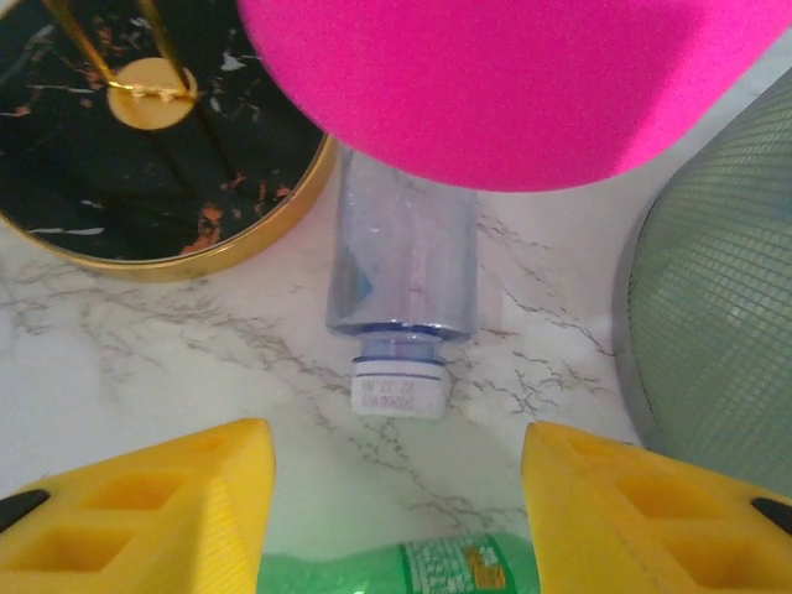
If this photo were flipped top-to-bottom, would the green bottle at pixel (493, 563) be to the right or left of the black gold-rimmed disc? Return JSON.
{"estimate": "right"}
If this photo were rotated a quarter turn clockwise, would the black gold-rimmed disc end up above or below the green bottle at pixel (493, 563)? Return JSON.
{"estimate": "above"}
